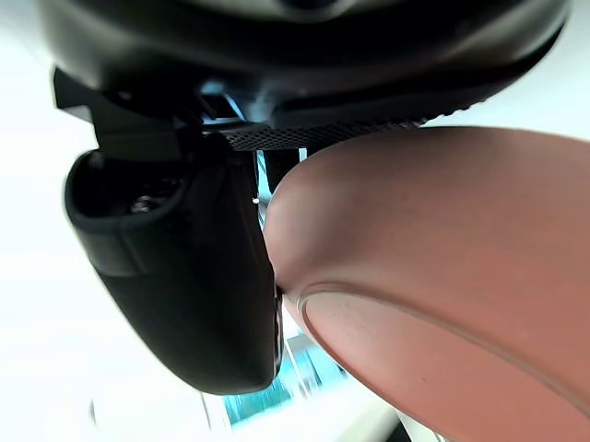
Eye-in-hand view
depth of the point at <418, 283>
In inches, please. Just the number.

2.7

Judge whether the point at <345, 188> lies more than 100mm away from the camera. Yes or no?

No.

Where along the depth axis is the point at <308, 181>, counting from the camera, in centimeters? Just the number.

8.9

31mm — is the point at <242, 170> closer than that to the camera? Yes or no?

No.

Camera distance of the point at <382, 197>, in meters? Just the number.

0.074

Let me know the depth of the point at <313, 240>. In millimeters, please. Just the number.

89

